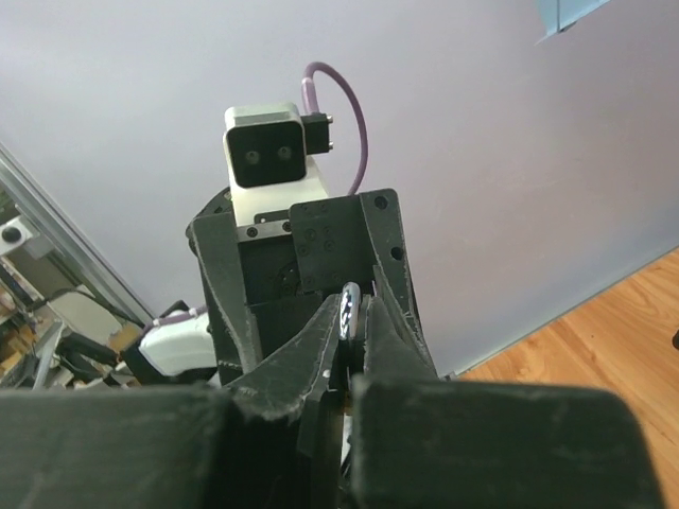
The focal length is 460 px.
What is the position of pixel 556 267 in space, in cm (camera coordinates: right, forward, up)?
(38.2, 77.6, -2.3)

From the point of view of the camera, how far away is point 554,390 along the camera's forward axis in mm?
33

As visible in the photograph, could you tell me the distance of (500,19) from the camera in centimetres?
65.1

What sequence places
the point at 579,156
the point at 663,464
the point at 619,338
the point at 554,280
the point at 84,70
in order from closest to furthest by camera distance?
the point at 663,464 < the point at 619,338 < the point at 84,70 < the point at 579,156 < the point at 554,280

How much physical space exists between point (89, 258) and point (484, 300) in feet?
2.15

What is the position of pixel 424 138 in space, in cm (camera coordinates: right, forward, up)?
(13.5, 70.4, 18.1)

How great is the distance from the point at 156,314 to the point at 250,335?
25.44 inches

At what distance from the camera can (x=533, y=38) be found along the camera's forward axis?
2.161 ft

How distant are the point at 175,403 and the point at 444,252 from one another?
0.75 metres

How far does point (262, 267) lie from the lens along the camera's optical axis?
0.25 metres

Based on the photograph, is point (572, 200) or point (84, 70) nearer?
point (84, 70)

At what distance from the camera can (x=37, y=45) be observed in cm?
65.2

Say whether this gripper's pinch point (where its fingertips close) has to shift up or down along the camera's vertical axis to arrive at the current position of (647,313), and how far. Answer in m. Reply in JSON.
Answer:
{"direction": "down", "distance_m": 0.067}

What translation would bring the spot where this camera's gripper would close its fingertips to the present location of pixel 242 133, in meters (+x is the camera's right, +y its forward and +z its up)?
(-0.055, 0.097, 0.082)

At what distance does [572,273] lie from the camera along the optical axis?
0.78 meters

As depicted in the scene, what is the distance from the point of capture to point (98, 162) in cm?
70.5

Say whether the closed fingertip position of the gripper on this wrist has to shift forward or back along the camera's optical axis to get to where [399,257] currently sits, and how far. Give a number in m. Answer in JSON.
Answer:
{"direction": "forward", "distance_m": 0.084}

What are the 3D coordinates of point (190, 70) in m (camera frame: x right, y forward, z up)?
(-0.214, 0.666, 0.266)

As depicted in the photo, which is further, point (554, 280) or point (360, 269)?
point (554, 280)

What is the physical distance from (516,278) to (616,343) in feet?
0.67

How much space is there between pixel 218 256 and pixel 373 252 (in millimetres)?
79

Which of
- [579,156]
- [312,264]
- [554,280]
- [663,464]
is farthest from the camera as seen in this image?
[554,280]

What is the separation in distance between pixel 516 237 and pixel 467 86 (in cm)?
26.1

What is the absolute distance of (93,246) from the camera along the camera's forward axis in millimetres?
745

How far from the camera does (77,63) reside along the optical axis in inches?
25.99

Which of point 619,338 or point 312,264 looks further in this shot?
point 619,338

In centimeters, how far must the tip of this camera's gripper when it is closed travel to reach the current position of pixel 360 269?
10.3
